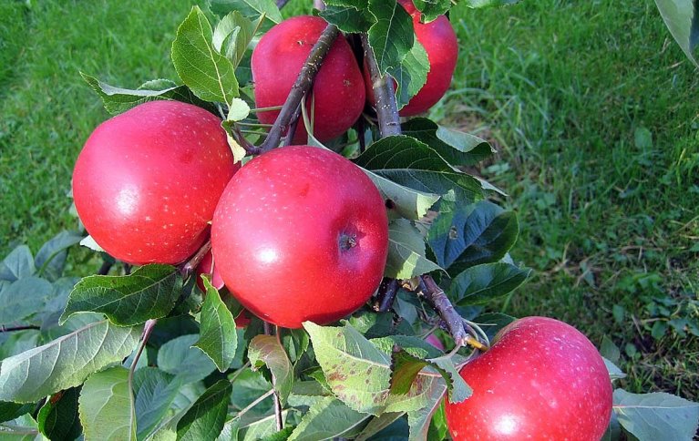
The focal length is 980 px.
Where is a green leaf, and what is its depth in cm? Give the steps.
Position in the image: (140, 94)
Edge pixels: (84, 79), (211, 108)
Size in the image = sqrt((211 - 84)^2 + (108 - 79)^2) = 130 px
Physical size ≈ 6.4 cm
Distance = focal length * physical size / size in the image = 980 * 6.4 / 130 = 48.2 cm
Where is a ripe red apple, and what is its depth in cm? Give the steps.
Position in the image: (301, 237)
Edge pixels: (282, 148), (317, 323)
Size in the image = sqrt((317 - 282)^2 + (323 - 148)^2) = 178 px
Physical size ≈ 7.6 cm
Distance = focal length * physical size / size in the image = 980 * 7.6 / 178 = 41.8 cm
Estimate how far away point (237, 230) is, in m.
0.41
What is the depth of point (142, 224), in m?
0.43
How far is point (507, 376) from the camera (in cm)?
43.8
